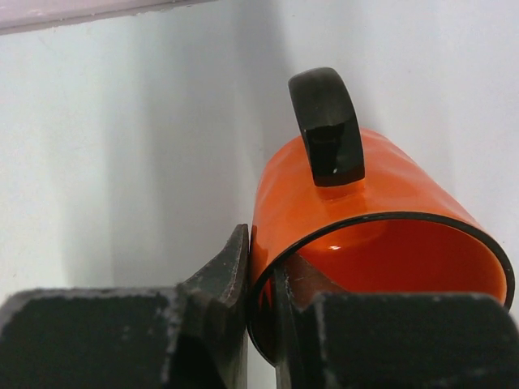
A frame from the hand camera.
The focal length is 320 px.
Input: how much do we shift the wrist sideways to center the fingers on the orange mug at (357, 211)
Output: right by 2.9 cm
